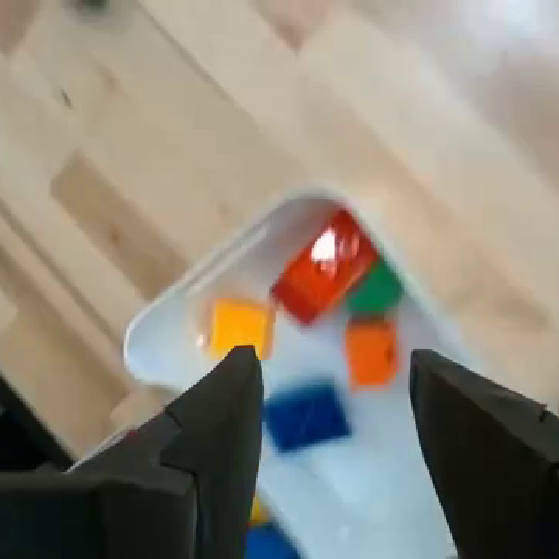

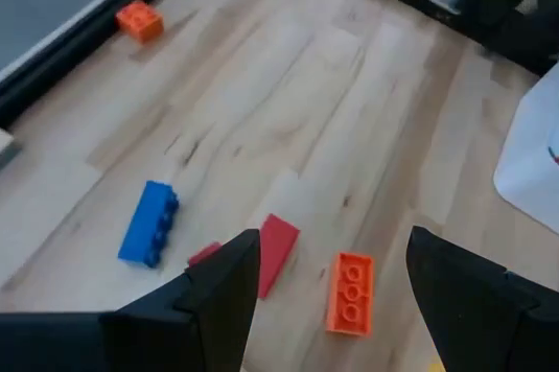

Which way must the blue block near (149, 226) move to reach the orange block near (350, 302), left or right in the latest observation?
Right
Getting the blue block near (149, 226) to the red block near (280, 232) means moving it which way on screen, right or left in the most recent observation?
Right
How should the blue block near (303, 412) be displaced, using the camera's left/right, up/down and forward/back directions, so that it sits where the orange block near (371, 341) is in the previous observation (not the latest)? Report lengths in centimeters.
Right 3.5 cm, up 4.4 cm and back 2.8 cm
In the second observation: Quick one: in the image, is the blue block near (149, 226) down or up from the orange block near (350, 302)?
Up
